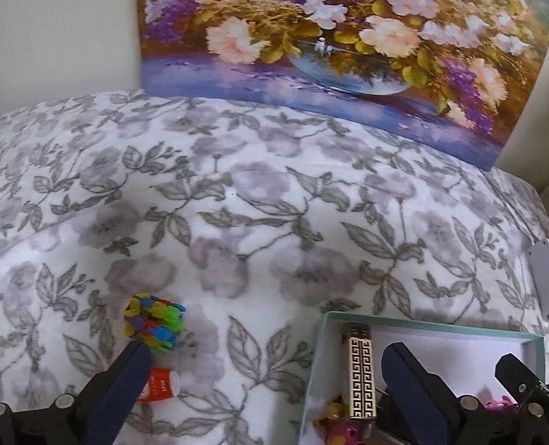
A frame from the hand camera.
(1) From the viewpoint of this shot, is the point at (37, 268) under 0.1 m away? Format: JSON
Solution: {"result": false}
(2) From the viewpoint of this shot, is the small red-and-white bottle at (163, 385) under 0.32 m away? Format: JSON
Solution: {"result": true}
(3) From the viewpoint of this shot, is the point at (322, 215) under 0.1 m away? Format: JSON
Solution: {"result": false}
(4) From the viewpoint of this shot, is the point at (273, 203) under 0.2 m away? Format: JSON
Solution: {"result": false}
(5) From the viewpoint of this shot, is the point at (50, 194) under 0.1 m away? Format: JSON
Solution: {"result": false}
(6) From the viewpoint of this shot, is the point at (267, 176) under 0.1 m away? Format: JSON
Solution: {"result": false}
